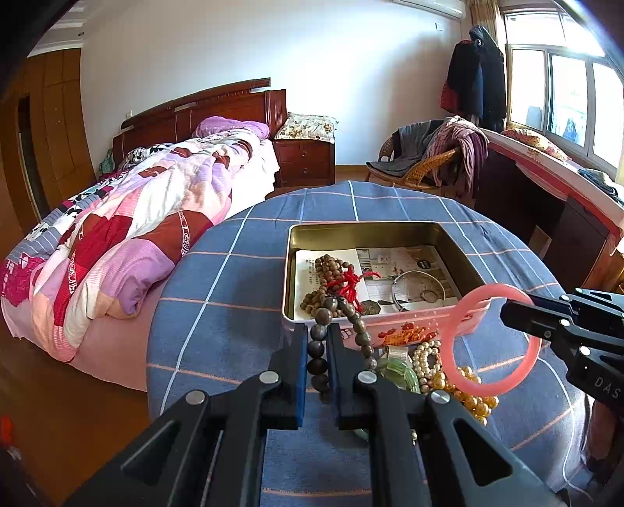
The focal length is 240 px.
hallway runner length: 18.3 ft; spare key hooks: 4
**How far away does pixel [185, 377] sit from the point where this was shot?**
Around 17.4 cm.

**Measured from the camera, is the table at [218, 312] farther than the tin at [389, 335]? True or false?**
True.

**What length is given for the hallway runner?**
The hallway runner is listed as 18.3 ft long.

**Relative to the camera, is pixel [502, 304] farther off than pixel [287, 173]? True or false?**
False.

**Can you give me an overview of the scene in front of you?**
I'm in a bright bedroom, facing a round surface covered with a blue plaid cloth that holds an open box of beads and bangles. Behind it are a bed with colourful bedding, a chair draped with clothes and a desk by the window. My grippers are holding a string of dark beads and a pink ring.

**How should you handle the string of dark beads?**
Grip gently and lift slowly, without yanking.

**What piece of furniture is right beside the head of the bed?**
A dark reddish wooden nightstand stands next to the head of the bed.

